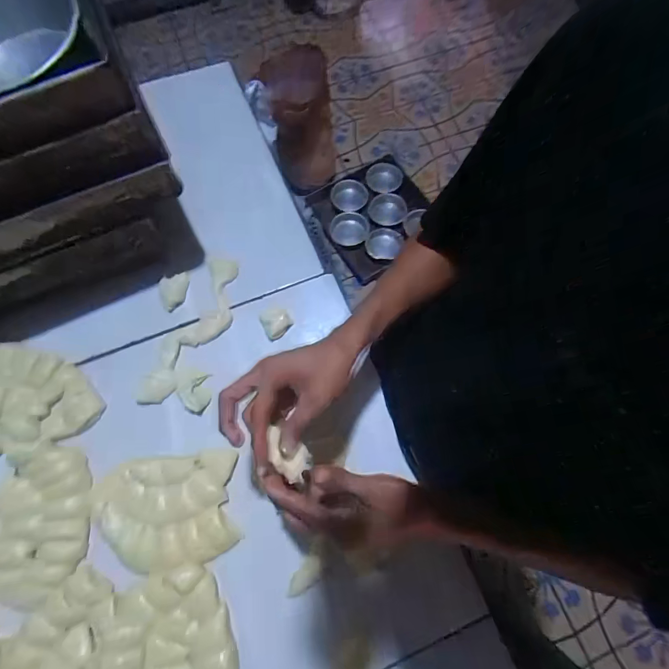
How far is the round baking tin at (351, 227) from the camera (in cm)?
162.8
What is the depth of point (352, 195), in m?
1.647
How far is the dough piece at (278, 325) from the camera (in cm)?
56.3
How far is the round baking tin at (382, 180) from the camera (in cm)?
169.2
